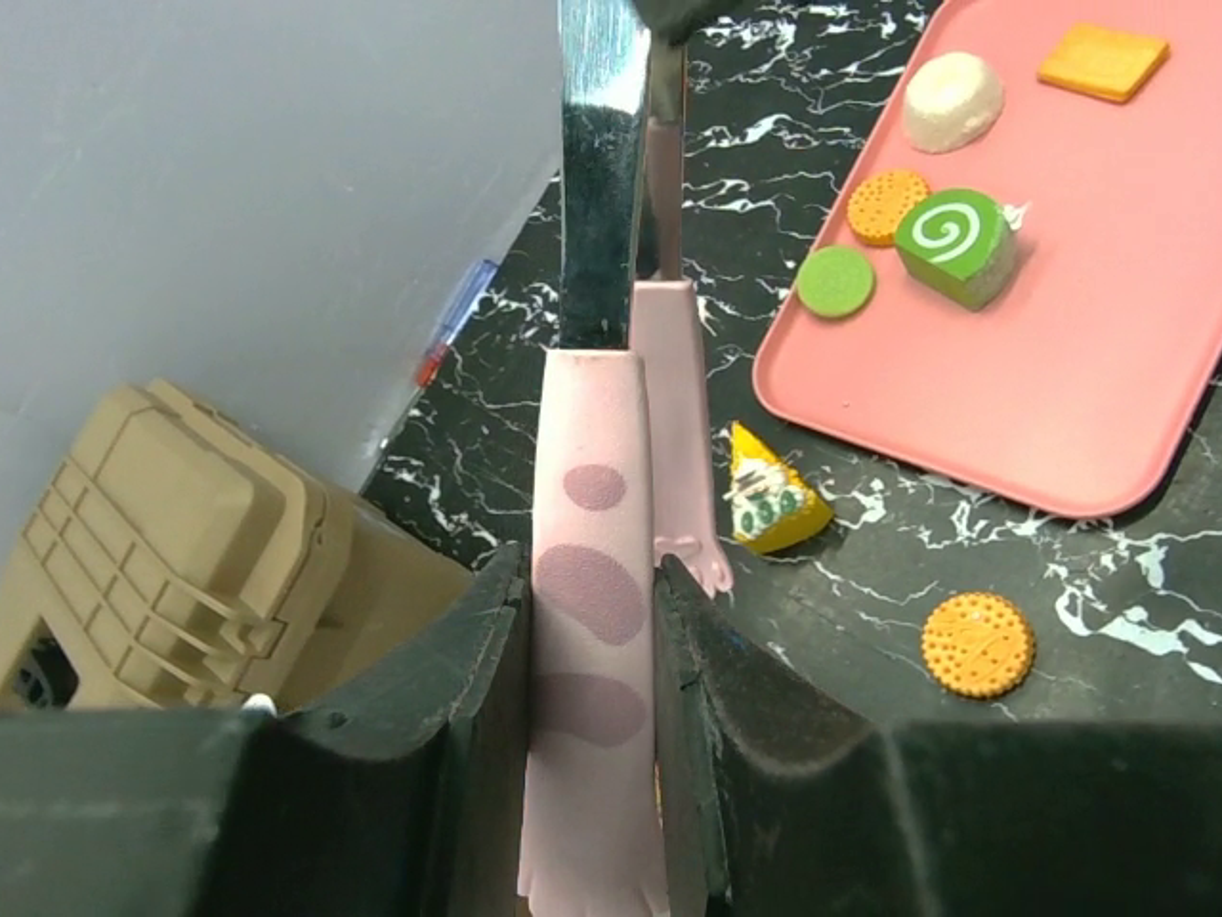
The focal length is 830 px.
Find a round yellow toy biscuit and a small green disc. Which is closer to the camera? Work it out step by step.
Round yellow toy biscuit: at (976, 631), depth ≈ 38.2 cm
Small green disc: at (837, 272), depth ≈ 48.6 cm
Depths: 38.2 < 48.6
Closer to the camera: round yellow toy biscuit
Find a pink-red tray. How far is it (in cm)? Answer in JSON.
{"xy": [1028, 396], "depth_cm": 41.4}
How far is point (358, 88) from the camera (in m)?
0.590
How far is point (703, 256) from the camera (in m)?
0.570
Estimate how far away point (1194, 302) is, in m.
0.386
